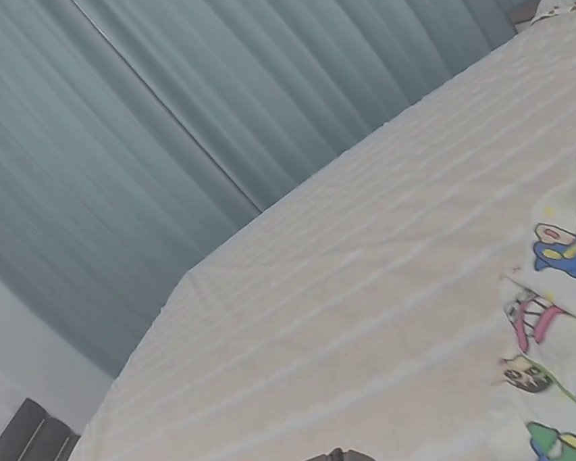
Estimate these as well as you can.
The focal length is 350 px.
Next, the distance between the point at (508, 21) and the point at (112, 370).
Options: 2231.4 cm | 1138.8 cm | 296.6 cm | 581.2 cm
296.6 cm
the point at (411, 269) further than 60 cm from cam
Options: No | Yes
No
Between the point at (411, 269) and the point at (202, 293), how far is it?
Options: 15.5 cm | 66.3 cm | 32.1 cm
66.3 cm
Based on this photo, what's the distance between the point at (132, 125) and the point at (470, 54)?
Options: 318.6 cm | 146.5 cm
146.5 cm
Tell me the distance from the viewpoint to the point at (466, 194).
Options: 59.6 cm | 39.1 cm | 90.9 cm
39.1 cm
